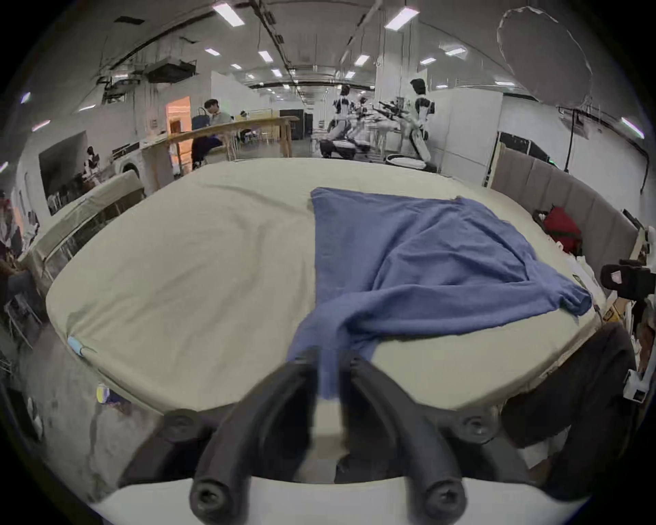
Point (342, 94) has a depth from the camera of 271.9 centimetres.
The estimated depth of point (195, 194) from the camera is 50.6 centimetres.
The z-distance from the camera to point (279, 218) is 36.5 centimetres.
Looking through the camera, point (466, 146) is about 213.5 centimetres away.
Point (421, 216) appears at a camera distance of 38.9 centimetres.
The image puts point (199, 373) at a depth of 13.8 centimetres.
